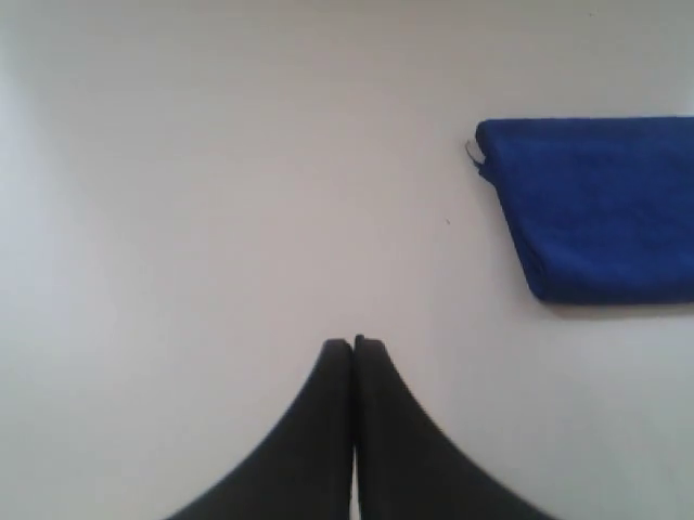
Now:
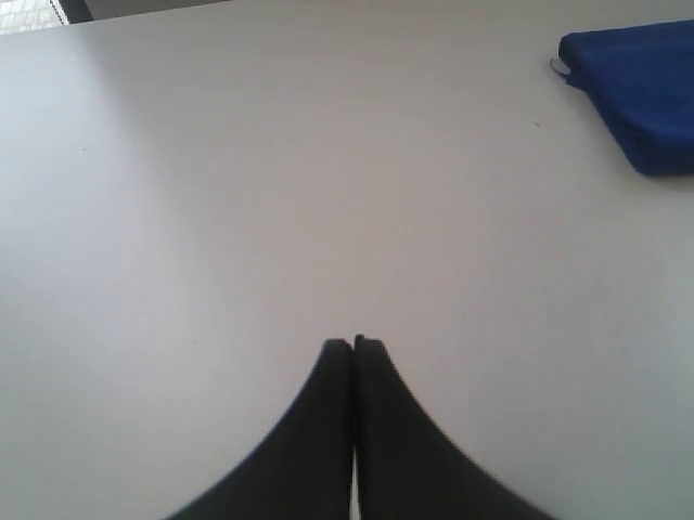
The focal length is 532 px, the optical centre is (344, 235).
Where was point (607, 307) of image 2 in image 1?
[493, 456]
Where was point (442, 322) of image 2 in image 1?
hidden
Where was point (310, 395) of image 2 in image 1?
on the gripper
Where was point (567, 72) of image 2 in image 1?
[481, 160]
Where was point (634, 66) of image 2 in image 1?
[541, 169]
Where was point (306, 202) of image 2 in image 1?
[213, 296]
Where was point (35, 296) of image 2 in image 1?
out of view
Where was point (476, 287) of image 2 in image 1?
hidden
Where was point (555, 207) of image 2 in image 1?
[457, 328]
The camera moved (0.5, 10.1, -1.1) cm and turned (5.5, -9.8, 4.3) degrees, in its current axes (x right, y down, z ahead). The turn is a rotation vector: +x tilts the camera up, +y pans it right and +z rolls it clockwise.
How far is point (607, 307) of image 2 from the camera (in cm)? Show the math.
Same point in image 1: (493, 456)
Lens distortion: small
Corrected for the turn = (493, 456) rotated by (-5.5, 9.8, -4.3) degrees = (628, 520)
Disparity in y = 520 − 307 = 213 px
Pixels from centre = 520 − 235 = 285 px
Depth = (focal length × move down − pixels from centre × move ahead) ÷ disparity = (532 × 10.1 − 285 × (-1.1)) ÷ 213 = (5373.2 − (-313.5)) ÷ 213 = 5686.7 ÷ 213 = 26.7 cm
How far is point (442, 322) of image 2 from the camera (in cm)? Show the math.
Same point in image 1: hidden, so can't triangulate
Estimated depth ≈ 27.4 cm
